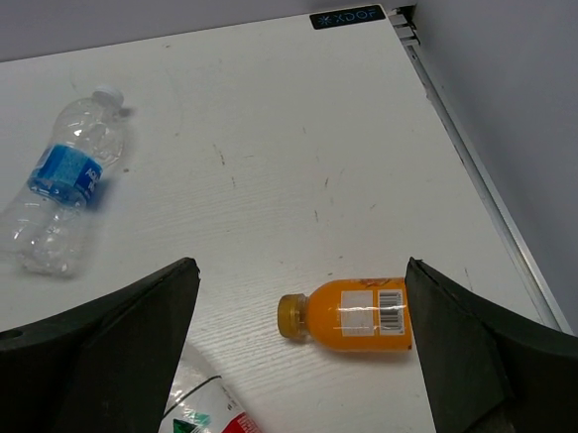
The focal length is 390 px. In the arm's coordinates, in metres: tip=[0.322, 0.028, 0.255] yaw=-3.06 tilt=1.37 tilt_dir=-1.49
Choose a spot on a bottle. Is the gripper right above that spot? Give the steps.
Bottle: pixel (351, 314)
Where the gripper would land: (312, 361)
Error right in the picture ≈ 0.033 m
Error up in the picture ≈ 0.028 m
Picture right, in the arm's axes = (cos(yaw), sin(yaw)) = (cos(-3.06), sin(-3.06)) = (-0.997, -0.082)
Picture up, in the arm's axes = (-sin(yaw), cos(yaw)) = (0.082, -0.997)
Move = error right × picture right + error up × picture up = 0.033 × (-0.997, -0.082) + 0.028 × (0.082, -0.997) = (-0.031, -0.031) m
Target = tip + move = (0.322, 0.028) + (-0.031, -0.031) = (0.291, -0.003) m
Distance to move = √((-0.031)² + (-0.031)²) = 0.044 m
Lined up (within 0.02 m)? 0.044 ≥ 0.02, so no
